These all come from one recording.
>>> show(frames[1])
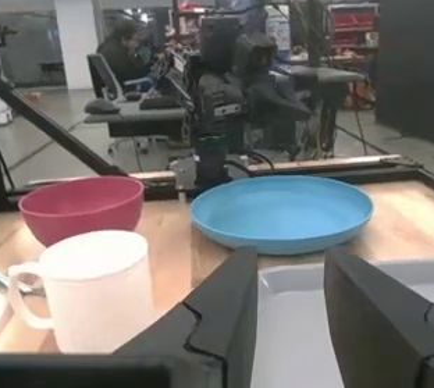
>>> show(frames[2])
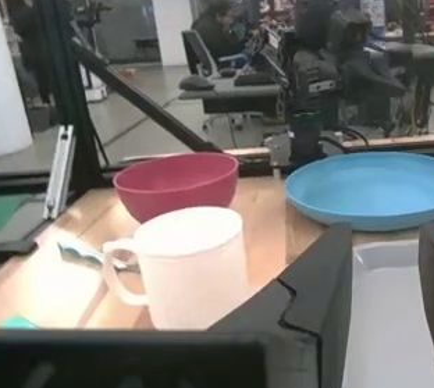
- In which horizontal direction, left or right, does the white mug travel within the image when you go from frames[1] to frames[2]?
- right
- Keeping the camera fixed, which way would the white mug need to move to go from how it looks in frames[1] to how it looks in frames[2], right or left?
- right
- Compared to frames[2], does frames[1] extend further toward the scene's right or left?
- right
